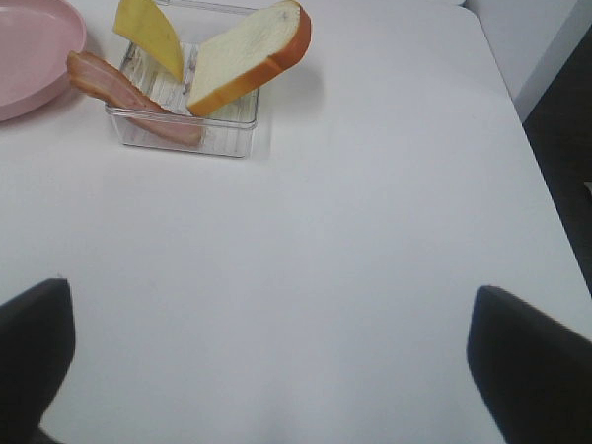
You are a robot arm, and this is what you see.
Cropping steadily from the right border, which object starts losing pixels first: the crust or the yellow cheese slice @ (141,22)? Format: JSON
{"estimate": "the crust"}
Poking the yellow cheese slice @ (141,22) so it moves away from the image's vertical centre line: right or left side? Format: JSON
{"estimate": "right"}
